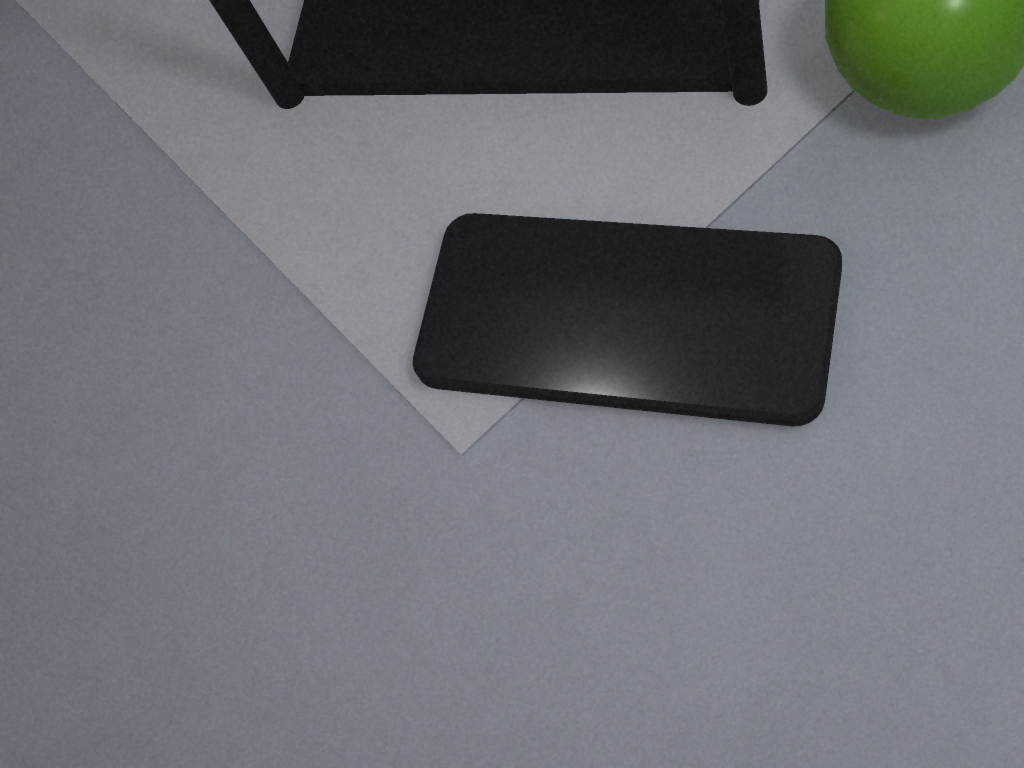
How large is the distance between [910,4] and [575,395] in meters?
0.180

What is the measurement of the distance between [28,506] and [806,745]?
317 millimetres

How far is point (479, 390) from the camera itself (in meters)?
0.508

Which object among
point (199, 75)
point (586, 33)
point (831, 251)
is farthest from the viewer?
point (199, 75)

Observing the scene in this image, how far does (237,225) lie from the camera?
1.878 ft

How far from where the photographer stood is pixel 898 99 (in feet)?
1.590

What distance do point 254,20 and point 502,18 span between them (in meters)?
0.105

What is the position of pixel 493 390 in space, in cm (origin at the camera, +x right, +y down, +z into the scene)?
(-0.7, 0.2, 50.5)

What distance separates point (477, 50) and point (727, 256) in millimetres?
149

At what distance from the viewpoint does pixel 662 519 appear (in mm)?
478

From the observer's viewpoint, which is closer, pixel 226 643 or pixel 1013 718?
pixel 1013 718

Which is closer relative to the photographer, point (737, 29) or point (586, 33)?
point (737, 29)

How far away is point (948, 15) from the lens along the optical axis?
1.501ft

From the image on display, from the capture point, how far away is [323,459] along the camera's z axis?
0.519 meters

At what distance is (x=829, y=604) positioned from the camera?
1.485 feet

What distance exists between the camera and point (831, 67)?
0.536 meters

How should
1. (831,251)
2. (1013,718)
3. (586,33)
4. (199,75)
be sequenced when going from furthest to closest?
(199,75) → (586,33) → (831,251) → (1013,718)

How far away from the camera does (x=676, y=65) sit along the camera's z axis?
0.543 metres

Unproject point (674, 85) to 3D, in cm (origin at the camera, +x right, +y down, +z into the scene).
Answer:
(6.6, -12.1, 54.4)

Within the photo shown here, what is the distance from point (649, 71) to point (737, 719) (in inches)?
10.20

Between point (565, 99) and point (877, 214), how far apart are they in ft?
0.455

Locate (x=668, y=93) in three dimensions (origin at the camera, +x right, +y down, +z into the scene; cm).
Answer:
(6.4, -11.9, 54.9)
